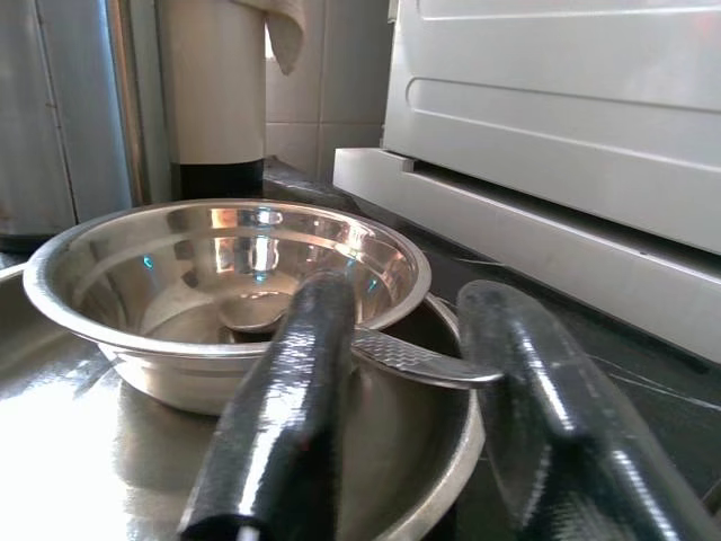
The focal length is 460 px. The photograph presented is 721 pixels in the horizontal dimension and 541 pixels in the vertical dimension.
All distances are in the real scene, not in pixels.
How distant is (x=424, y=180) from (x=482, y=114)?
0.300ft

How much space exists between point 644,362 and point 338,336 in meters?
0.235

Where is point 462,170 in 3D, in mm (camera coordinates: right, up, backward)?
(98, 89, -431)

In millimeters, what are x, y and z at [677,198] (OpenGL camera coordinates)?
(204, 41, -287)

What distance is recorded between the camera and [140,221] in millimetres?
204

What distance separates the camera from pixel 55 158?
268 mm

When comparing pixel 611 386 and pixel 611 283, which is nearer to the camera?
pixel 611 386

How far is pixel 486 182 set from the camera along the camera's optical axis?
0.432 m

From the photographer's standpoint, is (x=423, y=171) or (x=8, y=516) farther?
(x=423, y=171)

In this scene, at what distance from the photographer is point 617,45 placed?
0.995ft

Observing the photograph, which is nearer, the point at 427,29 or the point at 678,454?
the point at 678,454

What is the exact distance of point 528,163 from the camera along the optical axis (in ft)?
1.217

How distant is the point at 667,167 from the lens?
0.289 m

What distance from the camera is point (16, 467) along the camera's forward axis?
138mm

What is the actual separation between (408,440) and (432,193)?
1.105 ft

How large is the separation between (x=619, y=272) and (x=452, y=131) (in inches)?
7.88

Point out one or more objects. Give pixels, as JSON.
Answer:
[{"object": "flat metal utensil handle", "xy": [418, 360]}]

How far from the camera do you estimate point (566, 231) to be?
1.136 feet
